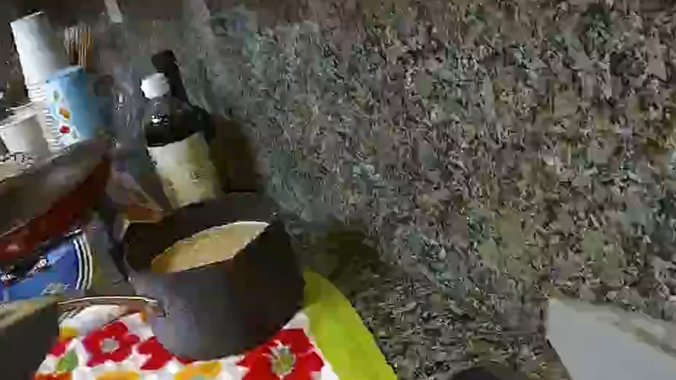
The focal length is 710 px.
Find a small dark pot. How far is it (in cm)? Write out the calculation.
Location: (227, 304)
Endpoints: (157, 298), (294, 251)
Size in the image = sqrt((294 - 157)^2 + (298 - 251)^2) = 145 px
True size ≈ 12.8 cm
Depth = focal length * true size / size in the image = 710 * 12.8 / 145 = 62.7 cm
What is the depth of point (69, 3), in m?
1.49
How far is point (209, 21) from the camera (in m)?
0.86
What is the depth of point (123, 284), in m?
0.73
